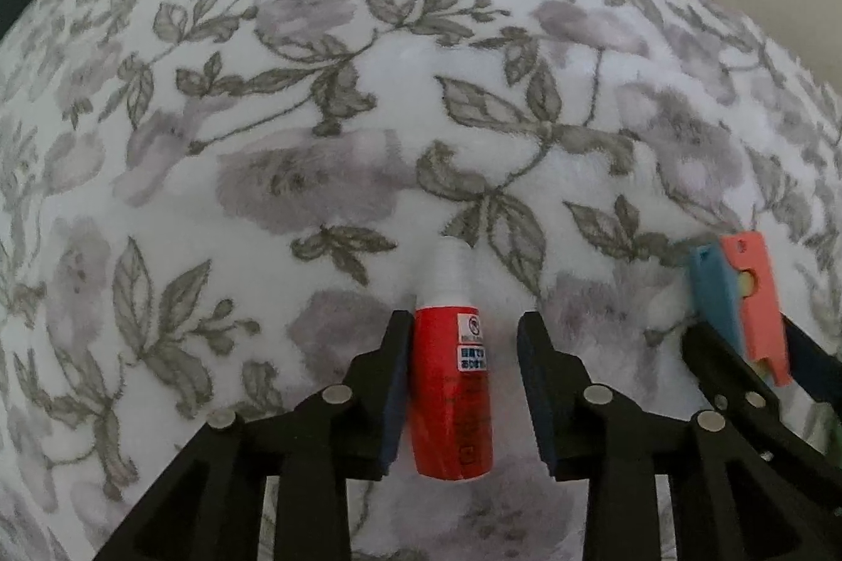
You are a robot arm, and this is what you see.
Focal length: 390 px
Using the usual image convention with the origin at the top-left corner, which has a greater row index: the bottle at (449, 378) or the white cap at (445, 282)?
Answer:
the bottle
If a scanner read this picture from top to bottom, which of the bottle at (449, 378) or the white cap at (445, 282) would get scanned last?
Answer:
the bottle
